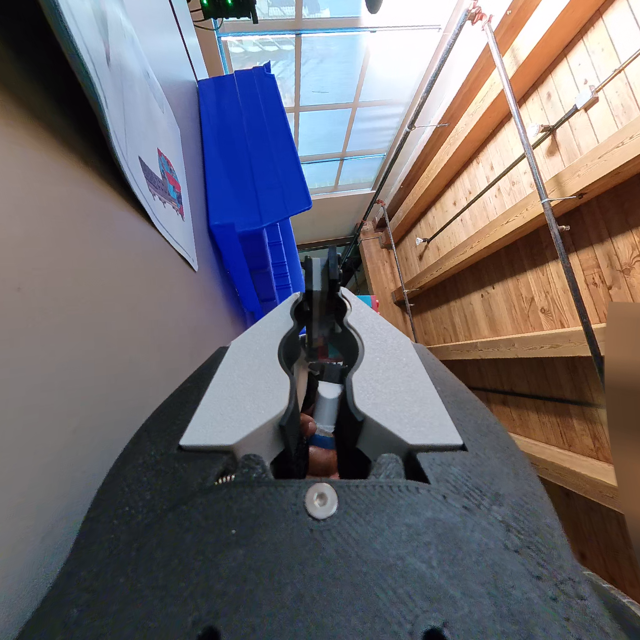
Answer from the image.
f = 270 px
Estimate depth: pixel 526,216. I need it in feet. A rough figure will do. around 8 feet
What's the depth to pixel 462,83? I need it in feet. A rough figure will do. around 9 feet
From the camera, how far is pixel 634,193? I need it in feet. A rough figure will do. around 6 feet
